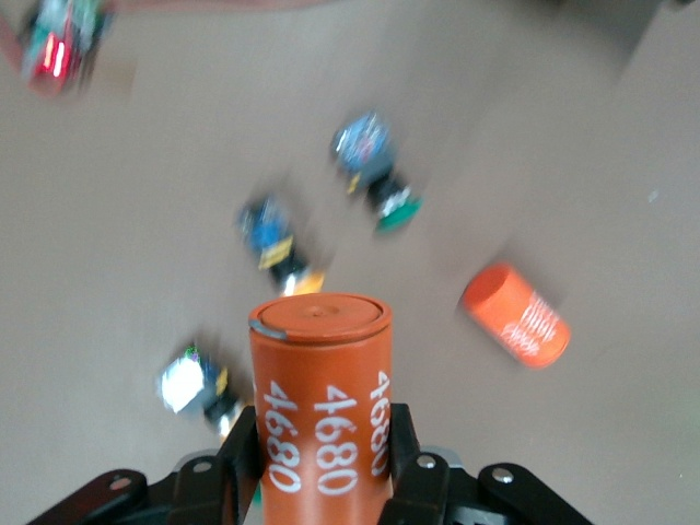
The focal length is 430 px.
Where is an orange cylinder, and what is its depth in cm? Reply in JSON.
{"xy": [319, 345], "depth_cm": 11.4}
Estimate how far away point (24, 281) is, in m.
0.315
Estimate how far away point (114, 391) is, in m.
0.344
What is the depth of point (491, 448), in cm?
40.2
